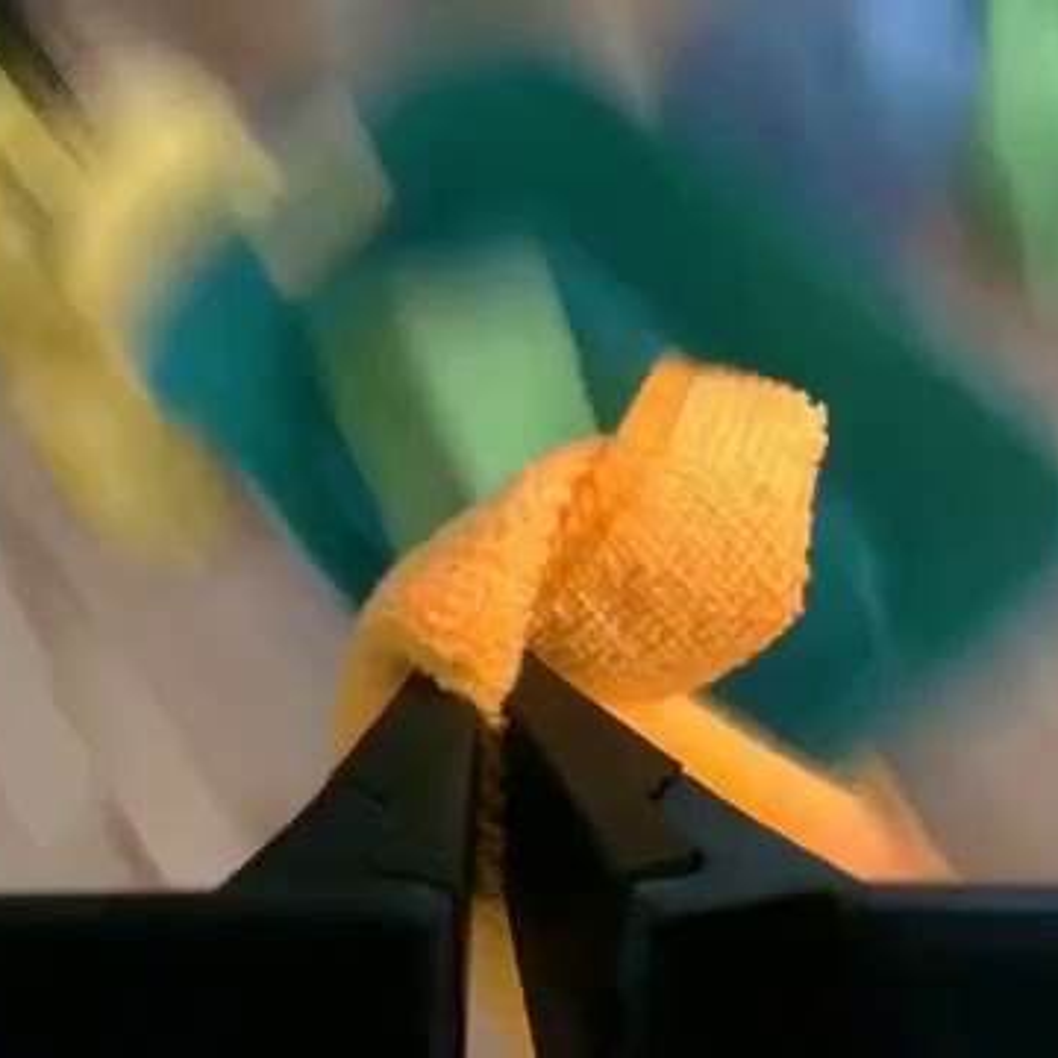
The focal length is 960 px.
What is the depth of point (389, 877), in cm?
6.0
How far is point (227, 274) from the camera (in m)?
0.35
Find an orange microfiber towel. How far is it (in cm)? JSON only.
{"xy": [621, 568], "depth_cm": 11.8}
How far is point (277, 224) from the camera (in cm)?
35.6
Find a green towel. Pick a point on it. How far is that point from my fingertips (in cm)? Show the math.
Where the fingertips would meet: at (492, 696), depth ~ 10.9 cm
Green towel: at (451, 383), depth ~ 27.2 cm
Ahead = object depth - fingertip depth = 27.2 - 10.9 = 16.3 cm
Right of the fingertips ~ 0.4 cm
Down from the fingertips ~ -6.1 cm
Straight-line distance = sqrt(ahead**2 + right**2 + down**2) = sqrt(16.3**2 + 0.4**2 + (-6.1)**2) = 17.4 cm
